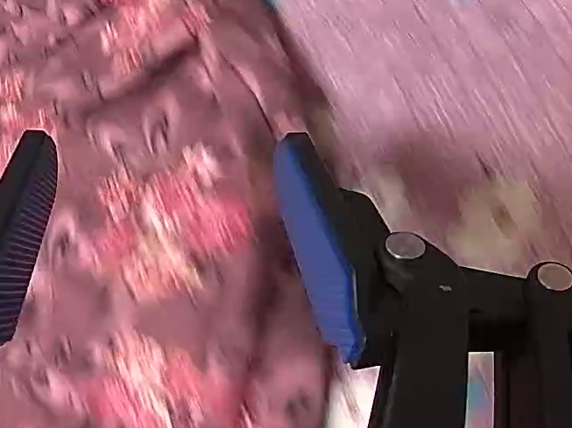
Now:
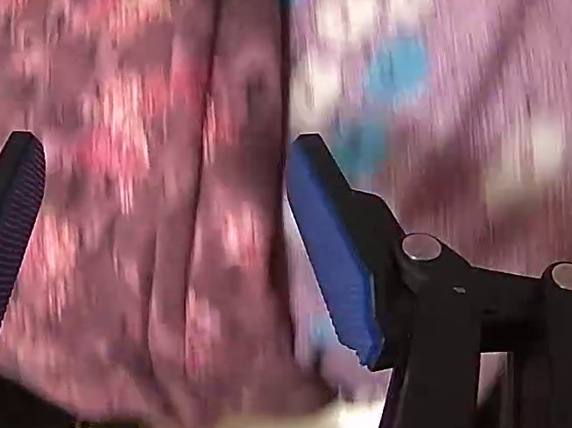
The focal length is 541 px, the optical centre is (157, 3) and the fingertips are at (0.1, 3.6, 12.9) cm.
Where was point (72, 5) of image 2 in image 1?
[78, 229]
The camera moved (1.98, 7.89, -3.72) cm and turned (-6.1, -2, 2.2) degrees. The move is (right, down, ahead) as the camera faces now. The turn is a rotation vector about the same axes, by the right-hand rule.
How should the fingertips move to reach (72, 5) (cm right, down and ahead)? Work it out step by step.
Same point in image 1: (78, 229)
Lens distortion: too large to triangulate
Estimated depth ≈ 27.9 cm
Right of the camera = (x − centre x) × depth ÷ focal length = (72 − 157) × 27.9 ÷ 541 = -4.4 cm
Down from the camera = (y − centre y) × depth ÷ focal length = (5 − 3) × 27.9 ÷ 541 = 0.1 cm
Offset = (right, down, depth) − fingertips = (-4.4, 0.1, 27.9) − (0.1, 3.6, 12.9) = (-4.5, -3.5, 15.0) cm
Between the fingers? no
